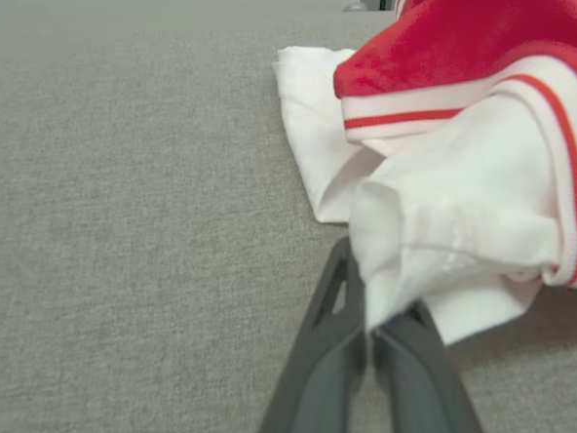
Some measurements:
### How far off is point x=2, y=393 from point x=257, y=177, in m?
Roughly 0.114 m.

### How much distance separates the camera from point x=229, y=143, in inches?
Somewhere near 9.1 in.

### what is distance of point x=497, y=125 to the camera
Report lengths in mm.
Somewhere near 107 mm.

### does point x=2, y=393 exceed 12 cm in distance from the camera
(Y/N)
Y.

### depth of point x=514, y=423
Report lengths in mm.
I'd estimate 134 mm.

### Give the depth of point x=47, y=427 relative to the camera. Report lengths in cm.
The depth is 14.7 cm.

